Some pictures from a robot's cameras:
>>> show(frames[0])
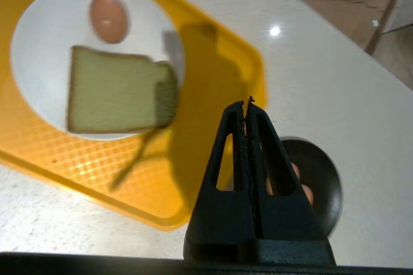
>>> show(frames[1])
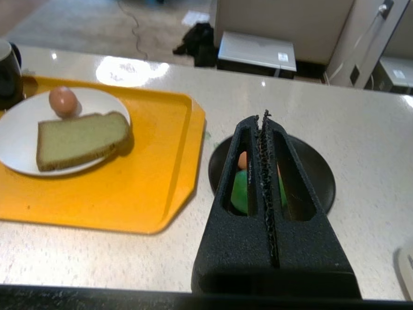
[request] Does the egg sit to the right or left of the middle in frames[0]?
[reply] left
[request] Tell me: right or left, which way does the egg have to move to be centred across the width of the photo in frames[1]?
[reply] right
